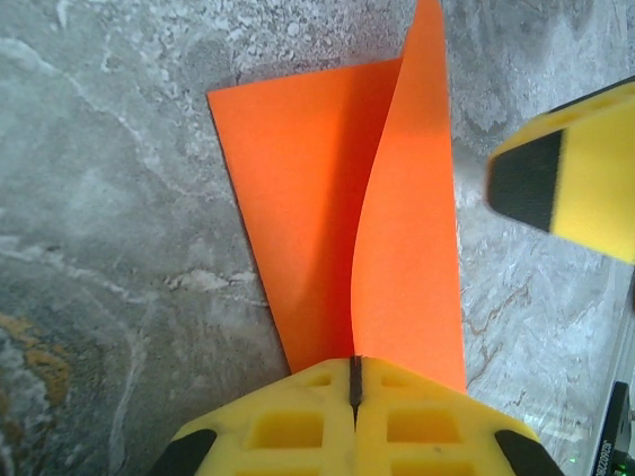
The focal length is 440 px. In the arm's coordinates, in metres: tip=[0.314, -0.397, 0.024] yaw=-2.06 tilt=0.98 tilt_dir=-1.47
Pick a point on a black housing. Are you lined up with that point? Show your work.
Black housing: pixel (601, 450)
Going straight down, the gripper lands at: (322, 376)
Error right in the picture ≈ 0.337 m
Error up in the picture ≈ -0.147 m
Picture right, in the arm's axes = (cos(yaw), sin(yaw)) = (cos(-2.06), sin(-2.06)) = (-0.470, -0.883)
Picture up, in the arm's axes = (-sin(yaw), cos(yaw)) = (0.883, -0.470)
Move = error right × picture right + error up × picture up = 0.337 × (-0.470, -0.883) + (-0.147) × (0.883, -0.470) = (-0.288, -0.228) m
New position = tip + move = (0.314, -0.397) + (-0.288, -0.228) = (0.026, -0.625) m
Distance to move = √((-0.288)² + (-0.228)²) = 0.367 m
Lined up (within 0.02 m)? 0.367 ≥ 0.02, so no
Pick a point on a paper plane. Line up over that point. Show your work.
Paper plane: pixel (370, 230)
Going straight down, the gripper lands at: (322, 376)
Error right in the picture ≈ 0.011 m
Error up in the picture ≈ 0.033 m
Picture right, in the arm's axes = (cos(yaw), sin(yaw)) = (cos(-2.06), sin(-2.06)) = (-0.470, -0.883)
Picture up, in the arm's axes = (-sin(yaw), cos(yaw)) = (0.883, -0.470)
Move = error right × picture right + error up × picture up = 0.011 × (-0.470, -0.883) + 0.033 × (0.883, -0.470) = (0.024, -0.025) m
New position = tip + move = (0.314, -0.397) + (0.024, -0.025) = (0.338, -0.422) m
Distance to move = √(0.024² + (-0.025)²) = 0.035 m
Lined up before the move (within 0.02 m)? 0.035 ≥ 0.02, so no
